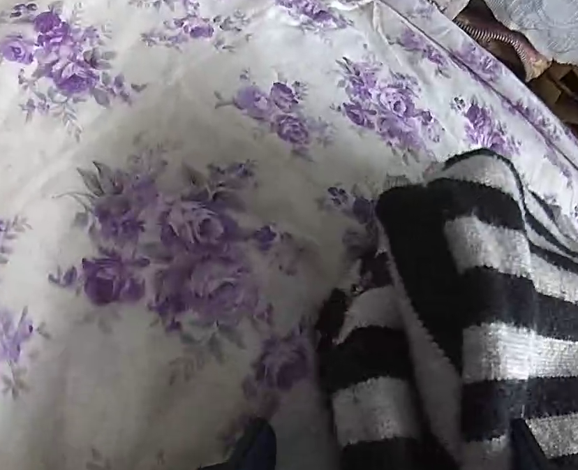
Where along the depth axis is the floral bedsheet at (112, 143), counting from the camera?
Answer:
The floral bedsheet at (112, 143) sits about 0.139 m away.
Along the viewing direction, how far away is pixel (292, 360)?
Answer:
Around 0.130 m.
what depth is pixel (275, 440) at
Answer:
Somewhere near 0.105 m.
I want to know how far pixel (352, 381) is from the camera.
Answer:
I'd say 0.105 m.
Which object, pixel (260, 310) or pixel (538, 64), has more distance to the camera?
Answer:
Pixel (538, 64) is the farther one.
Which has the larger distance to the camera, pixel (310, 55) or pixel (270, 251)?
Answer:
Pixel (310, 55) is further away.
